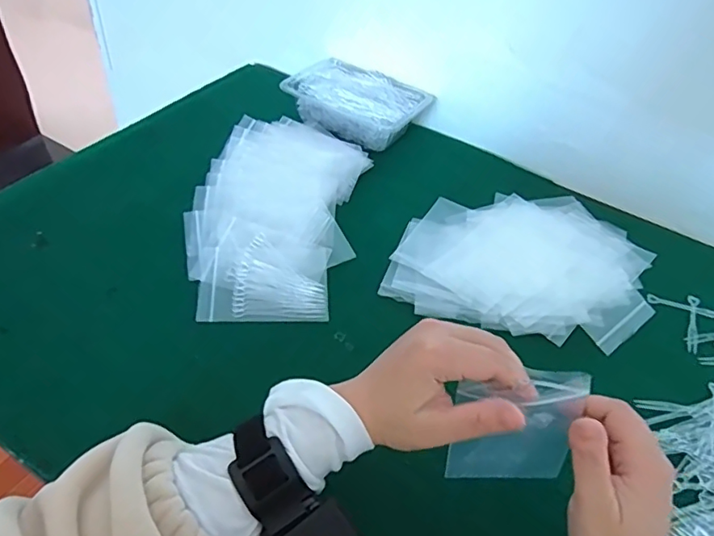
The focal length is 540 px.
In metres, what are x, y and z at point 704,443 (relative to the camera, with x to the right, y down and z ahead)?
(0.287, 0.145, 0.444)

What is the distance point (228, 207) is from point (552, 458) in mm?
391

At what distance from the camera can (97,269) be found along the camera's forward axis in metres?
0.675

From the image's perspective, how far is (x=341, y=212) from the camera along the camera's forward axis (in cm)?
59.8

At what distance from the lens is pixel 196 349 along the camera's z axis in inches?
19.19

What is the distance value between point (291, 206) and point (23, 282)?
31.3 cm

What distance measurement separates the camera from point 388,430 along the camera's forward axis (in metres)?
0.322

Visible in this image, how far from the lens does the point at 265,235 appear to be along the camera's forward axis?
54.9 centimetres

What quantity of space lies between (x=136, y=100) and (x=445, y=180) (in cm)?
79.7

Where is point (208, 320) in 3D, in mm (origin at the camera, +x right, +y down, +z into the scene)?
(-136, 48, 494)

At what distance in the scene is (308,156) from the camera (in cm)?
61.8

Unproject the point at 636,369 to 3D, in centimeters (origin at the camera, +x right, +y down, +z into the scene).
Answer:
(26.0, 9.4, 50.1)

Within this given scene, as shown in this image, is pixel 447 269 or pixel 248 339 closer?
pixel 248 339

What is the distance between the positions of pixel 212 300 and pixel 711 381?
466 mm

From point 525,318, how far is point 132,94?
1.009m

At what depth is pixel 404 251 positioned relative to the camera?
57.7cm

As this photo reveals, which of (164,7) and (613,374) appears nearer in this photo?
(613,374)

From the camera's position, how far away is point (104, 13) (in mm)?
995

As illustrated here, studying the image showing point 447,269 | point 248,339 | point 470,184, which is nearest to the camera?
point 248,339

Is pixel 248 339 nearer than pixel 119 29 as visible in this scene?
Yes

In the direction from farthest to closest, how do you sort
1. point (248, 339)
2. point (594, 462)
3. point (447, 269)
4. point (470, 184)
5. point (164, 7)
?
point (164, 7)
point (470, 184)
point (447, 269)
point (248, 339)
point (594, 462)

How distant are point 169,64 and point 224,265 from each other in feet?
2.506

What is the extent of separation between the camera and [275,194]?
22.86 inches
